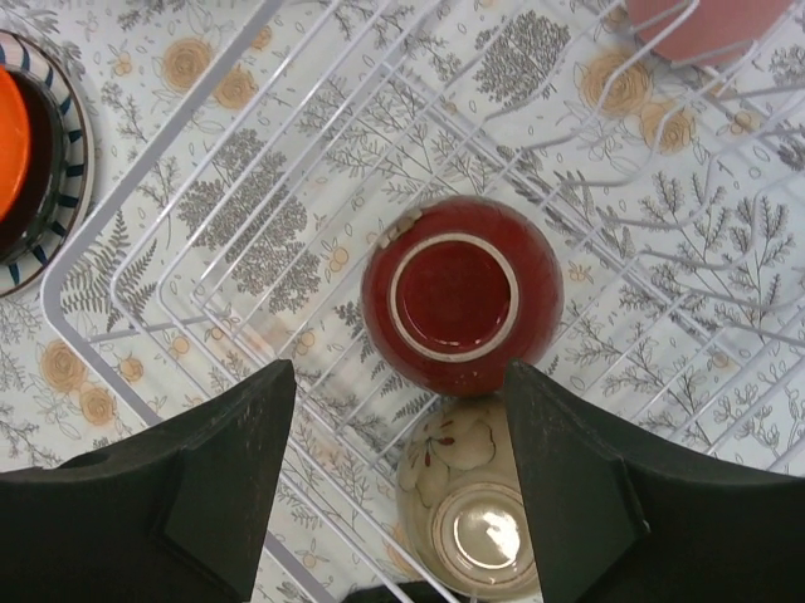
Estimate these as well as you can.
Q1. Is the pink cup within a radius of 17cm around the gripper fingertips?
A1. no

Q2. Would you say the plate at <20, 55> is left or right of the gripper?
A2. left

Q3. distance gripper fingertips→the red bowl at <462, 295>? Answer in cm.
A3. 8.6

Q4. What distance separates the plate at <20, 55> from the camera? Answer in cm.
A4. 35.9

